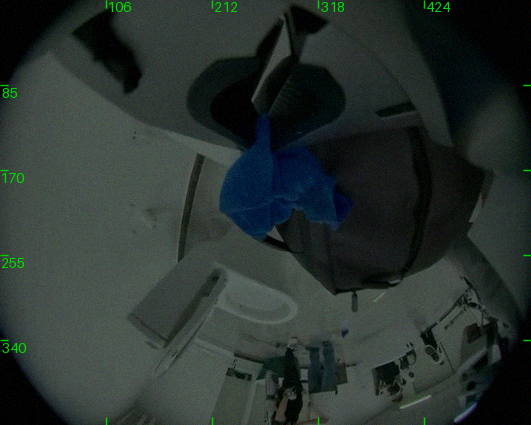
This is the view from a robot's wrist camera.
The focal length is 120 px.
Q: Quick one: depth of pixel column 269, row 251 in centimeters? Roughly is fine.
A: 74
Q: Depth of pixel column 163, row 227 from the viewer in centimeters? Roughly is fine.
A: 64
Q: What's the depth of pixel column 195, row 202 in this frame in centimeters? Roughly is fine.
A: 85
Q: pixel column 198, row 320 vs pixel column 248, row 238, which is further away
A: pixel column 248, row 238
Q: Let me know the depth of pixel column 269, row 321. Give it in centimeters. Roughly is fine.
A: 58
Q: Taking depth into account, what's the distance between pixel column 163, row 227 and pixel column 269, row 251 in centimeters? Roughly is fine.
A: 67
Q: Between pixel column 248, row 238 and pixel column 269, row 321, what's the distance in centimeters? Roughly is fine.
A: 52
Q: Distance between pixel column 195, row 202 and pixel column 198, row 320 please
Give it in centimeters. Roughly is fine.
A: 77
